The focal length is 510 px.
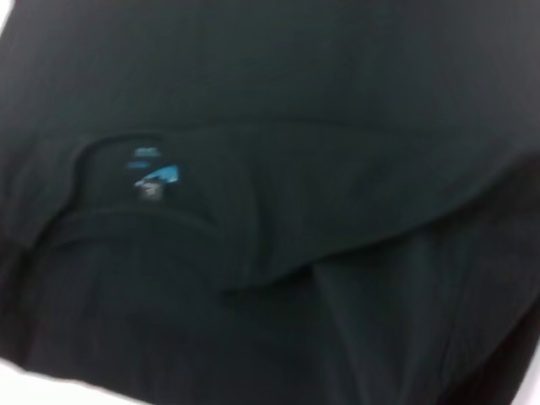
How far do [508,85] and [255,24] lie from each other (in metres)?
0.178

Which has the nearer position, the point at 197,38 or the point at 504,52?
the point at 504,52

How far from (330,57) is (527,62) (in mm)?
117

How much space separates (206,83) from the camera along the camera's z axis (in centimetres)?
37.6

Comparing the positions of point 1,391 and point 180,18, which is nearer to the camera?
point 1,391

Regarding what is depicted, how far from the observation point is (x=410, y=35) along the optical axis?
32.3 cm

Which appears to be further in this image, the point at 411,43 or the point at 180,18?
the point at 180,18

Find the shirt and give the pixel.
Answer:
(337, 126)

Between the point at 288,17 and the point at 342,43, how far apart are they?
1.95 inches

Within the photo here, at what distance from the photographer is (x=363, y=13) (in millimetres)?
335

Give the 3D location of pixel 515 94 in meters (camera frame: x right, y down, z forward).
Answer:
(0.138, -0.063, 0.296)

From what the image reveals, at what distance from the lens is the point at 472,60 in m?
0.307

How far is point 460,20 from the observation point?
31.3cm

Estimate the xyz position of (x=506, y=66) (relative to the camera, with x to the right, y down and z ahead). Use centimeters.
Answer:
(13.4, -8.0, 30.0)

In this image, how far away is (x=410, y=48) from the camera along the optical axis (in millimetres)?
321

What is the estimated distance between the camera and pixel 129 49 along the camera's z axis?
422 millimetres

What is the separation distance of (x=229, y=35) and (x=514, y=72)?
197 millimetres

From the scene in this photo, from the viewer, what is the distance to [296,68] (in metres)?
0.345
